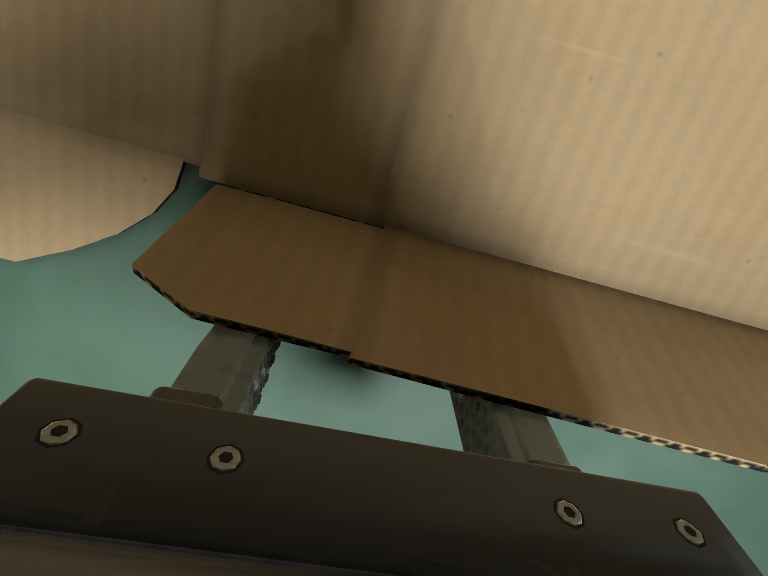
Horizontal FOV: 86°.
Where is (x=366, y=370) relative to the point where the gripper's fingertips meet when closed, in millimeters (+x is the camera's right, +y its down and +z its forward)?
(-3, 29, 17)

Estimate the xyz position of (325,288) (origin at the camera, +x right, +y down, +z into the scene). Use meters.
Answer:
(-0.016, 0.000, 0.113)

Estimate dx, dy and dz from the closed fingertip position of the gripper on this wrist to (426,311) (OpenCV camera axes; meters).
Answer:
(0.016, 0.002, -0.037)

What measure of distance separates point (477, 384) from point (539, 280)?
0.06 metres

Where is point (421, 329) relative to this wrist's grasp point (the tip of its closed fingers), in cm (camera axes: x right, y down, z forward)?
(1.4, 0.6, -4.3)

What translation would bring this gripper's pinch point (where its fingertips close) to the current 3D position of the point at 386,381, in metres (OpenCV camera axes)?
(0.005, 0.034, 0.018)

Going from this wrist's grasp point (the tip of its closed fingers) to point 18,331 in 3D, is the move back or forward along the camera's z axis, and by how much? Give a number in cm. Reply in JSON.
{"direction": "forward", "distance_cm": 1.9}

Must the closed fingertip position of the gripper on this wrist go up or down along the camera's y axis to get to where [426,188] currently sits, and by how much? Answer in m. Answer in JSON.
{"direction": "up", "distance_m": 0.039}

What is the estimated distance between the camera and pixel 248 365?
0.299ft

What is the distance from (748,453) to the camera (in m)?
0.10

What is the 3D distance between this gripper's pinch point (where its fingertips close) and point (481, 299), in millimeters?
44

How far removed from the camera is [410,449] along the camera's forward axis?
6.5 centimetres

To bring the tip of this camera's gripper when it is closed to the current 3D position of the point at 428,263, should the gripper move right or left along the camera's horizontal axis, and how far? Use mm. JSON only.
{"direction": "right", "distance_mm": 19}

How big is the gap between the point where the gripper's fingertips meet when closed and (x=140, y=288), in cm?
9.2

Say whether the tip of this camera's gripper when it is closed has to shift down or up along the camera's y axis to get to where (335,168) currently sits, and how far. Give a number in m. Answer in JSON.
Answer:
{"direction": "up", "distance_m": 0.045}

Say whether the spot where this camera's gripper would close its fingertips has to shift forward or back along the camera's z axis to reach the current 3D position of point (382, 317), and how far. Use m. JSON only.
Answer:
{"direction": "back", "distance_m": 0.043}

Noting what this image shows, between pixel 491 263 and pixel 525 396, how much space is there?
0.179 ft

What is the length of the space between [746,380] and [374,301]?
0.379 ft

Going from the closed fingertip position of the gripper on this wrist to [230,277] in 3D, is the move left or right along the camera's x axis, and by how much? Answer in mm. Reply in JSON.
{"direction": "left", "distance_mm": 36}

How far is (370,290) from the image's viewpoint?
0.396 ft
